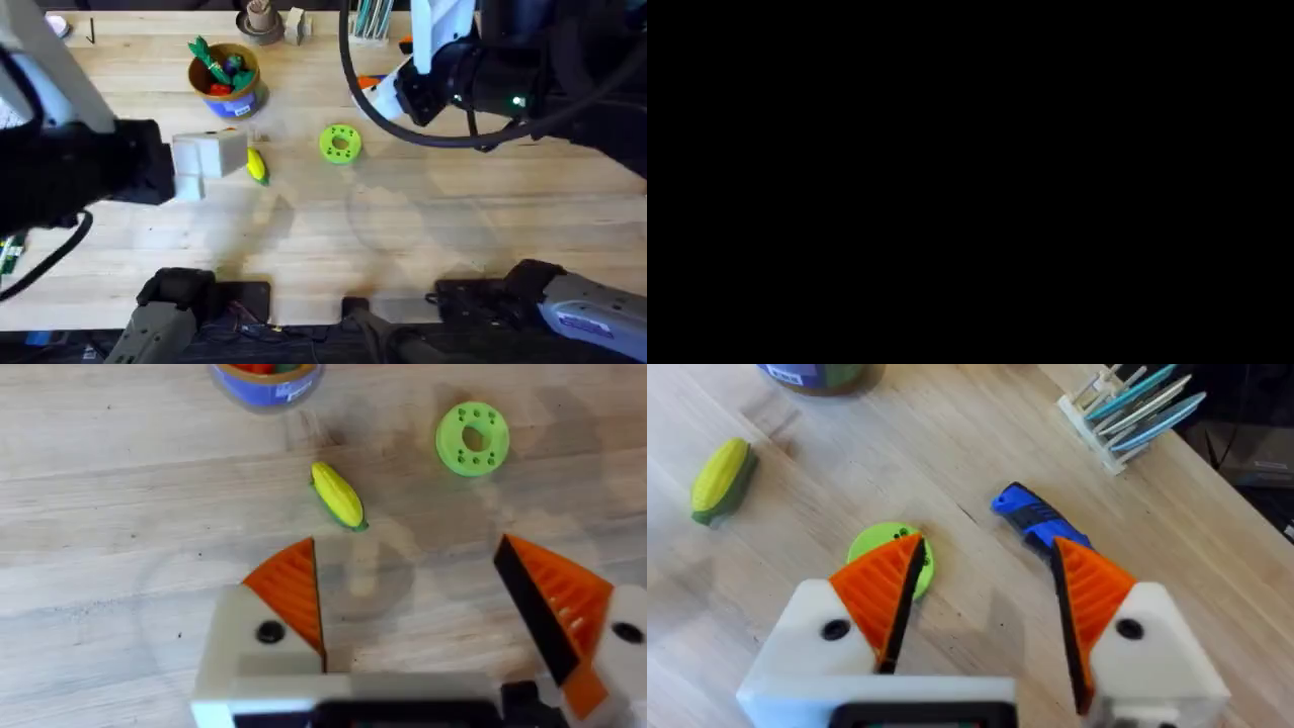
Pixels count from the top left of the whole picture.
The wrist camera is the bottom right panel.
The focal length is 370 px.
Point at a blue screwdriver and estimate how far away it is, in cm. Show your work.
Location: (1036, 521)
Endpoints: (1026, 542), (1055, 510)
Apparent size = √((1055 - 1026)² + (542 - 510)²) = 43 px
Real size ≈ 4.9 cm
Depth = focal length × real size / apparent size = 370 × 4.9 / 43 = 42.2 cm
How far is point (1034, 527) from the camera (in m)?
0.411
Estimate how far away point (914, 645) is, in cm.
38.4
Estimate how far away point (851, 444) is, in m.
0.417
